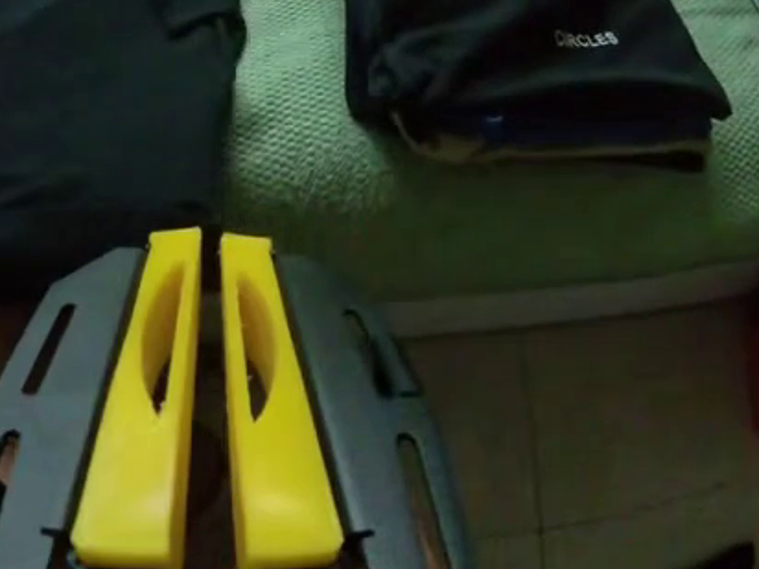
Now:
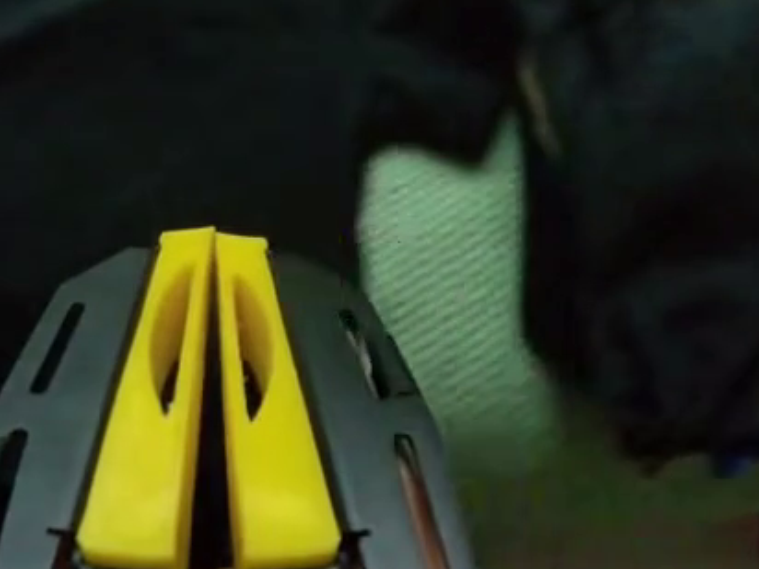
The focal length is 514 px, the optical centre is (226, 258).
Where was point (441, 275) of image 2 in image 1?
[296, 91]
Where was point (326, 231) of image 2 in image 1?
[220, 78]
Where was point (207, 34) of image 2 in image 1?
out of view
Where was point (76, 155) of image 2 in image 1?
[65, 74]
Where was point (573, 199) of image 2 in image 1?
[360, 18]
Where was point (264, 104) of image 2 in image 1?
[182, 24]
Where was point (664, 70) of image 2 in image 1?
out of view
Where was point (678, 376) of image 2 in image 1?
[421, 70]
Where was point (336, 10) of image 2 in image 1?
out of view
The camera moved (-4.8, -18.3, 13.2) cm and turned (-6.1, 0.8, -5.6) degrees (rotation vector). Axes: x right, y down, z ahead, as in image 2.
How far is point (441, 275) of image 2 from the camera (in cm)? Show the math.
In image 1: (296, 91)
Lens distortion: too large to triangulate
Estimated depth ≈ 26.1 cm
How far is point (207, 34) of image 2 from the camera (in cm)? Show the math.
In image 1: out of view, so can't triangulate
Estimated depth ≈ 33.7 cm
